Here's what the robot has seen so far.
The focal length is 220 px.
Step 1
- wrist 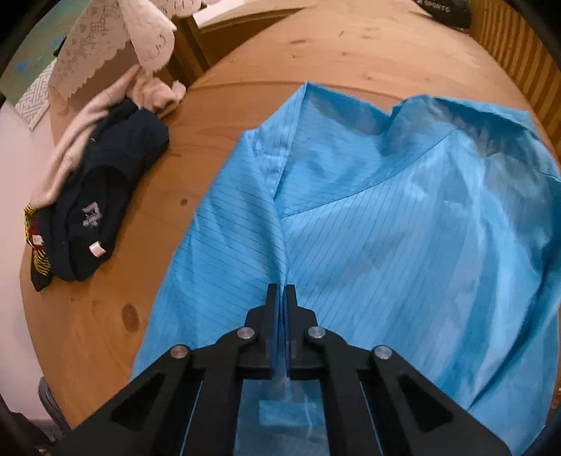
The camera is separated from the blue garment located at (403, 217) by 125 millimetres.
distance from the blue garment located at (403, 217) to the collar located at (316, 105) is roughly 132 millimetres
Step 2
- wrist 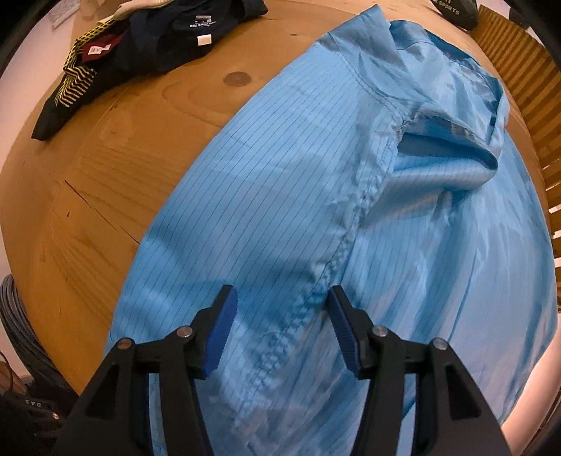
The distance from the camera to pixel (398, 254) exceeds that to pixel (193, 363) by 63 millimetres.
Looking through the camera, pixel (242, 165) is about 126 millimetres away.
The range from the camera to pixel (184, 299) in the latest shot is 114 millimetres.
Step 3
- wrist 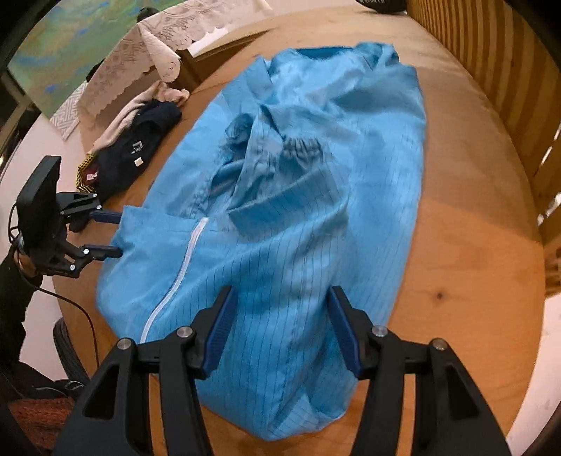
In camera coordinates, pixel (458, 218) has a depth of 135 millimetres.
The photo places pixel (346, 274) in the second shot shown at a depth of 122 millimetres.
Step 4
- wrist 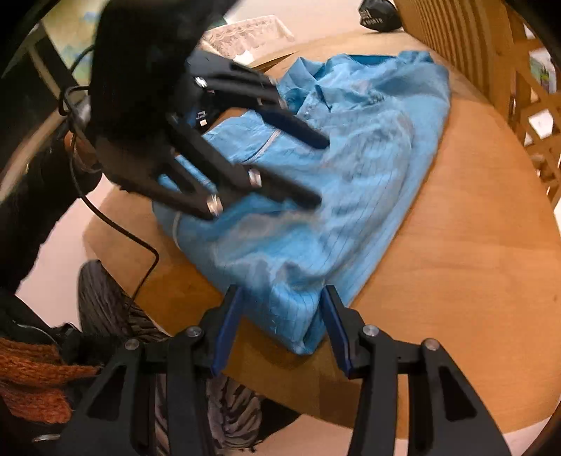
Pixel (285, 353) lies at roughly 139 millimetres from the camera.
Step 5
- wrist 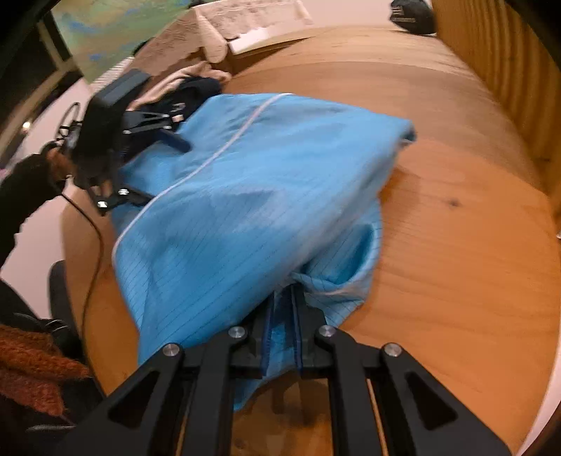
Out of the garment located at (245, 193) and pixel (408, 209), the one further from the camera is pixel (408, 209).
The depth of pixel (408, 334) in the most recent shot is 106 millimetres.
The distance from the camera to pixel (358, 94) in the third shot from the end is 194 millimetres.
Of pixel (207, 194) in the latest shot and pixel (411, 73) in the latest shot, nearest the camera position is pixel (207, 194) in the latest shot.
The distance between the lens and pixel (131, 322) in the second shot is 107 millimetres.
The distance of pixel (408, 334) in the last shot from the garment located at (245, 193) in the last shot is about 131 millimetres.
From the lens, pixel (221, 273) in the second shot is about 117 millimetres away.
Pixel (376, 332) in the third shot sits 73 millimetres from the camera.
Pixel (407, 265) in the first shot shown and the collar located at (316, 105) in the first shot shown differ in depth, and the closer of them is pixel (407, 265) in the first shot shown.
